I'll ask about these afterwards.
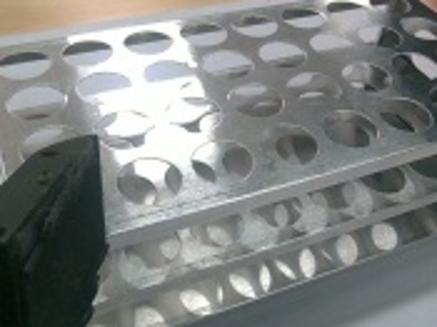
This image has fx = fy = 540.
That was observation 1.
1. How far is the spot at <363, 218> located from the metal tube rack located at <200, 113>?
0.072 meters
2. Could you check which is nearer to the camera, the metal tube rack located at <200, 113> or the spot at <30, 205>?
the spot at <30, 205>
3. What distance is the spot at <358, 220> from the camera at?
0.198 meters
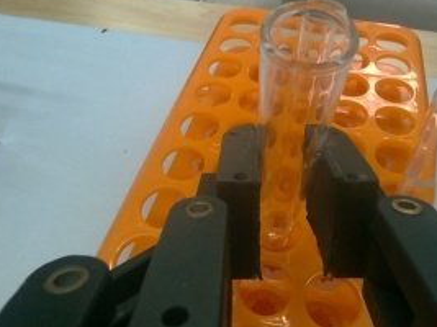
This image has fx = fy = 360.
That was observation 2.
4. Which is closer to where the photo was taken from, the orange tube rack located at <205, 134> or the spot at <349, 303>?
the spot at <349, 303>
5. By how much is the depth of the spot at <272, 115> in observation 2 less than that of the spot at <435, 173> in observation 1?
0.141 meters
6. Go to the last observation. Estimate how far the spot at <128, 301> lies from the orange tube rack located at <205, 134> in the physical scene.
0.107 meters
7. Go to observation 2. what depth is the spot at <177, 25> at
0.352 meters
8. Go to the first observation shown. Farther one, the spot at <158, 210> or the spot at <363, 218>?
the spot at <363, 218>
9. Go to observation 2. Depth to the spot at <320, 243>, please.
0.085 meters
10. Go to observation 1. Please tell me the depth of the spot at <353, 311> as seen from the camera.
0.216 meters
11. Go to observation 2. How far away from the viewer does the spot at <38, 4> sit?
0.393 meters
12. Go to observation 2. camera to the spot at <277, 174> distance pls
0.084 meters
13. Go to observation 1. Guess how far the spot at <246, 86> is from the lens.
0.195 meters
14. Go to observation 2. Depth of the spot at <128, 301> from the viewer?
0.068 meters
